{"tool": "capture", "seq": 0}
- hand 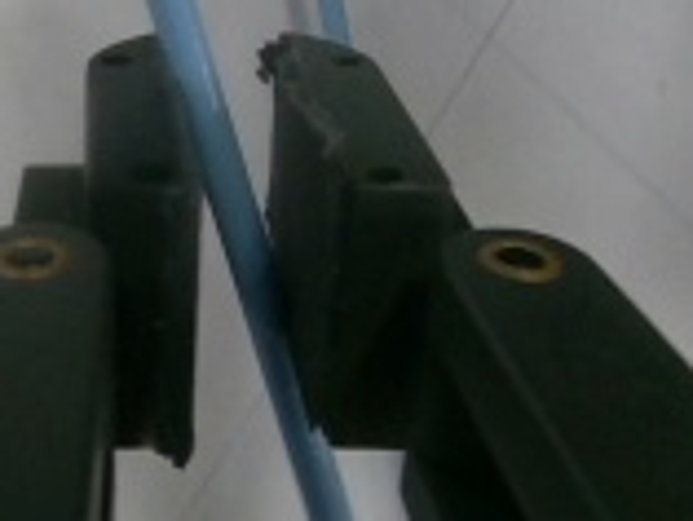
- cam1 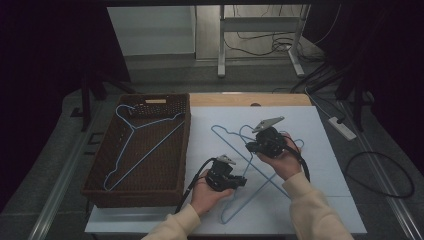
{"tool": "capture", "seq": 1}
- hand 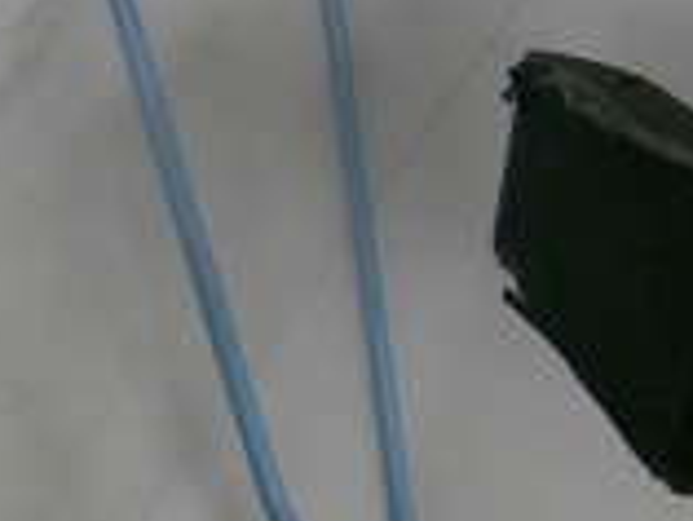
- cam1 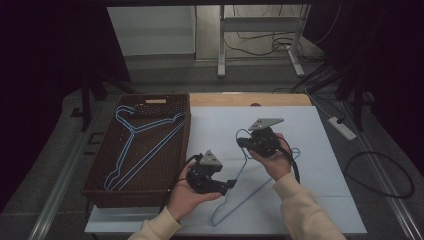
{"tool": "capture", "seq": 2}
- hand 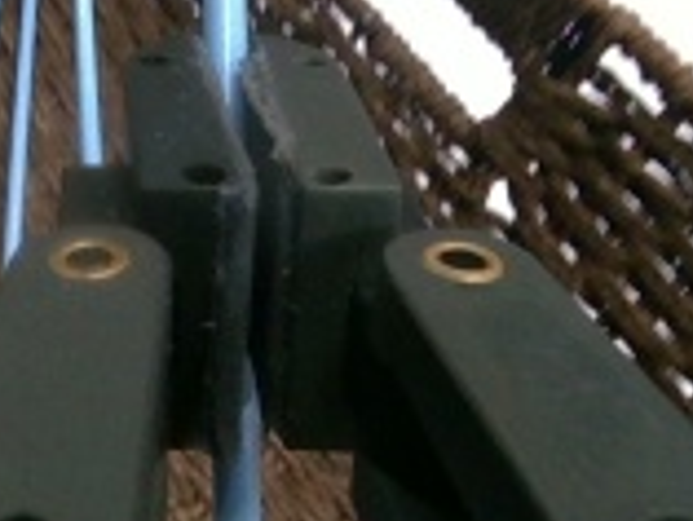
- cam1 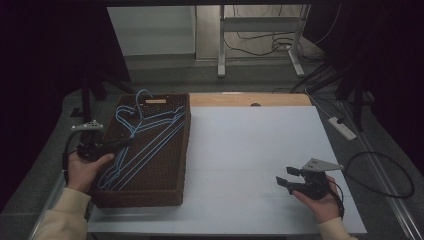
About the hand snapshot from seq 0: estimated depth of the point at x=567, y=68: 0.20 meters
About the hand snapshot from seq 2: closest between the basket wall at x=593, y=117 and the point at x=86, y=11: The basket wall at x=593, y=117
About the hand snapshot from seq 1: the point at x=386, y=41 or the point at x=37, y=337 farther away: The point at x=386, y=41
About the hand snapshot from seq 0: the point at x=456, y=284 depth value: 0.08 meters
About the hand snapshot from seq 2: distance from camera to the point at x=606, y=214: 0.25 meters
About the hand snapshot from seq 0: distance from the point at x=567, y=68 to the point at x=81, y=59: 0.10 meters
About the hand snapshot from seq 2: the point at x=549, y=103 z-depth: 0.24 meters
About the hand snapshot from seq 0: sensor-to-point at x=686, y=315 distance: 0.20 meters
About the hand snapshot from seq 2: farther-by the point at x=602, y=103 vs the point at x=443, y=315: 0.16 meters
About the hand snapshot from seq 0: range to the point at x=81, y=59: 0.14 meters
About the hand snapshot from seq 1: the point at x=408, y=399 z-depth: 0.22 meters
